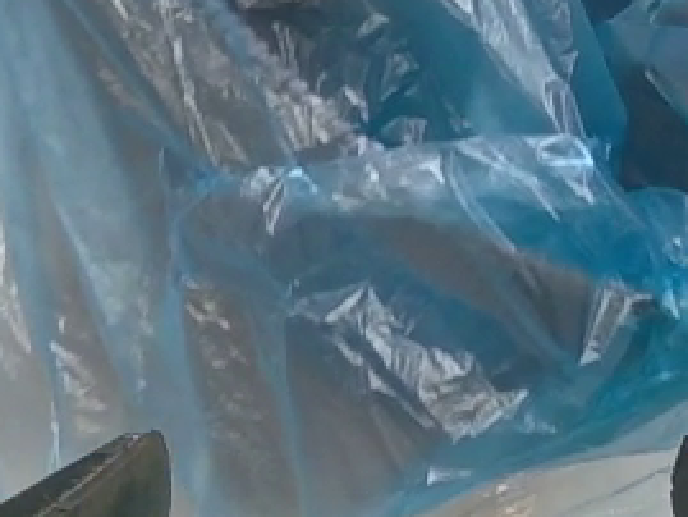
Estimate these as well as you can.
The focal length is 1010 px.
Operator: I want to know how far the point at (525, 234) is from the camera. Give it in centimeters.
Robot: 14.1
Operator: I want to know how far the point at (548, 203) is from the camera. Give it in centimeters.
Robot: 14.0
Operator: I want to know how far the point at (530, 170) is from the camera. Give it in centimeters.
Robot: 13.8
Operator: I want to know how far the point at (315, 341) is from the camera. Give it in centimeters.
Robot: 15.3
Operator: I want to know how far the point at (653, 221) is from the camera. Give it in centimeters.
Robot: 14.8
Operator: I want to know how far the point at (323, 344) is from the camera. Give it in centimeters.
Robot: 15.3
